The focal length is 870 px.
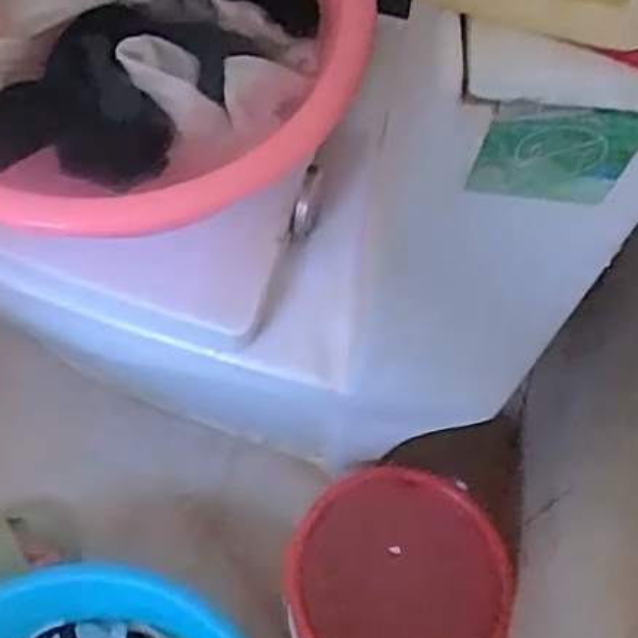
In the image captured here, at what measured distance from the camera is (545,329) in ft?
1.849

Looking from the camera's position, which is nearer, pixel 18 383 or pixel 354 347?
pixel 354 347

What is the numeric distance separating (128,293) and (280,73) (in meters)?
0.211

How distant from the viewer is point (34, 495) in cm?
106.4

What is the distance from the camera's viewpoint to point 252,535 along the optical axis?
3.447 ft

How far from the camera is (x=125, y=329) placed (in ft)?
2.347

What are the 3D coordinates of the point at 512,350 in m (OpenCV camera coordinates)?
(0.130, 0.021, 0.602)

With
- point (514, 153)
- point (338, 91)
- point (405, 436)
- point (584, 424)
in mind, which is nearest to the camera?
point (514, 153)

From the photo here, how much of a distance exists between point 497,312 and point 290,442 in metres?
0.555

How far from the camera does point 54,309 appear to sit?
2.391ft

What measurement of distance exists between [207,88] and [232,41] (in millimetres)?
48

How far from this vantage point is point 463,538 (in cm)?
89.4

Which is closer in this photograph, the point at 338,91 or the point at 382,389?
the point at 338,91

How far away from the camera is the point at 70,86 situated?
0.643 metres

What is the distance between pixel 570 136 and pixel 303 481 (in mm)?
774

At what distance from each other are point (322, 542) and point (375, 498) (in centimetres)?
7.1

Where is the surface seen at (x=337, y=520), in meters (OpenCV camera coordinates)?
(0.018, 0.208, 0.916)

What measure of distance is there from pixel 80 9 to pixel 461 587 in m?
0.646

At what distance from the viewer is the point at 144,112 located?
63.5 centimetres

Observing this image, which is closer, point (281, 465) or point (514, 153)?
point (514, 153)

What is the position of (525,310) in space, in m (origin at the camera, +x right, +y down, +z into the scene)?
(0.127, -0.005, 0.548)

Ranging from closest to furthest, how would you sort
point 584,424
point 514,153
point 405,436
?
point 514,153
point 405,436
point 584,424

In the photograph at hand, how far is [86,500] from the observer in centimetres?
106.9
